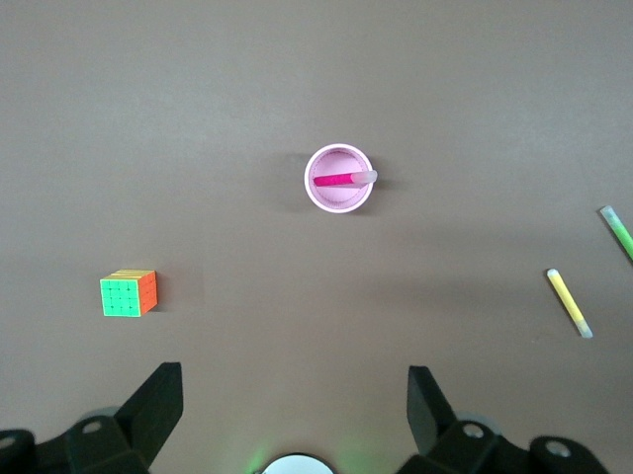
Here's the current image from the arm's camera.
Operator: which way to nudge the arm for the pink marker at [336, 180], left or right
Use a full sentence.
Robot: With the gripper as reference, the pink marker at [336, 180] sits to the right.
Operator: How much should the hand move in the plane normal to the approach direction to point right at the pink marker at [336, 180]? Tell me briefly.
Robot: You'd move 3.4 cm to the right and 11.5 cm up.
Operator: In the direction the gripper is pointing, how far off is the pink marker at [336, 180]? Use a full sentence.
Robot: Along where the gripper points, the separation between its tips and the pink marker at [336, 180] is 39.0 cm.
